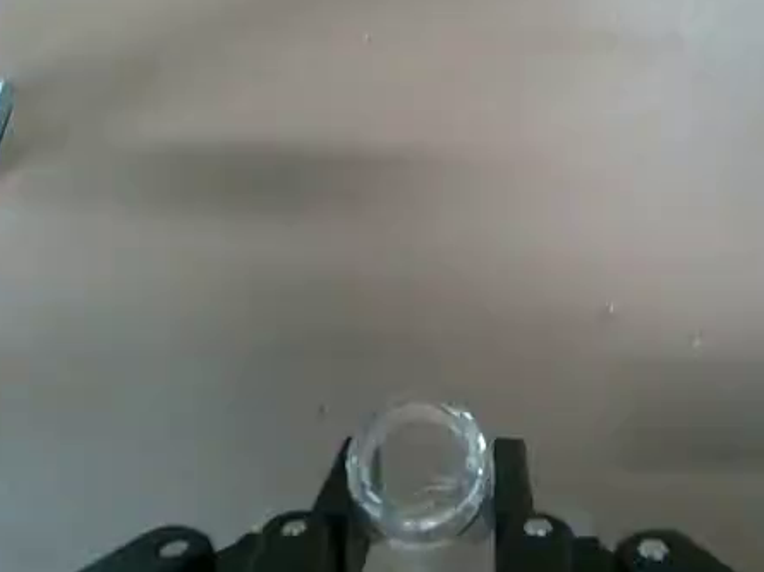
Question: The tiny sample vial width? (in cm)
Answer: 2.8

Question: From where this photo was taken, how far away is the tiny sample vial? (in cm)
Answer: 13.0

